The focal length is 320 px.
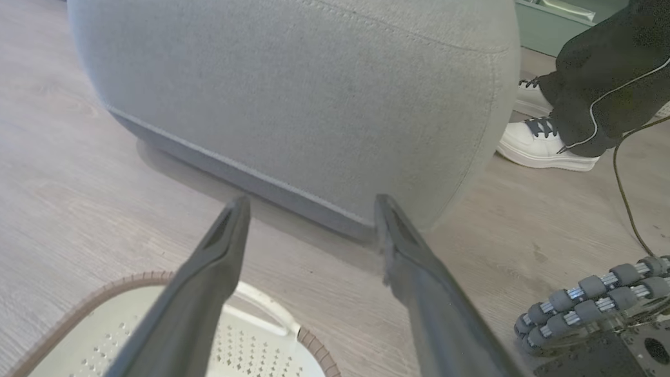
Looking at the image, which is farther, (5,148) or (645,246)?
(645,246)

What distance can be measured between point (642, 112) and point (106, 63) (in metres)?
0.94

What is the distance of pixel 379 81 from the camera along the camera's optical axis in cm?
27.8

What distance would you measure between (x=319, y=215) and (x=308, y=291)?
10.5cm

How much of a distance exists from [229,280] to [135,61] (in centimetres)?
39.2

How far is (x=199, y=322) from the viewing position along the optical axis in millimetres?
70

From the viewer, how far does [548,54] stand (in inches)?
56.15

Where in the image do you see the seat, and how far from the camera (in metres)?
(296, 72), 0.297 metres

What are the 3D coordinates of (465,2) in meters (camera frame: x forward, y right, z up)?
(0.291, 0.124, 0.176)

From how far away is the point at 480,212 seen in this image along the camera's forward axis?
2.044 ft

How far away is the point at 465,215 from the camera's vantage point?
0.61 meters

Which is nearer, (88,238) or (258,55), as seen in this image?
(258,55)

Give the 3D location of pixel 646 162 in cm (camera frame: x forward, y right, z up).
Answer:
(89.9, 88.6, 7.3)

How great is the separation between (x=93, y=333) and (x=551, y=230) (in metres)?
0.72

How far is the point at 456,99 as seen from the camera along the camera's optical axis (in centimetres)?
27.8

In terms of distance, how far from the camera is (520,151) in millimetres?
742

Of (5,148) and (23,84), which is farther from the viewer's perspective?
(23,84)

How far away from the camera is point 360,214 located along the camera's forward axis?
38.8cm
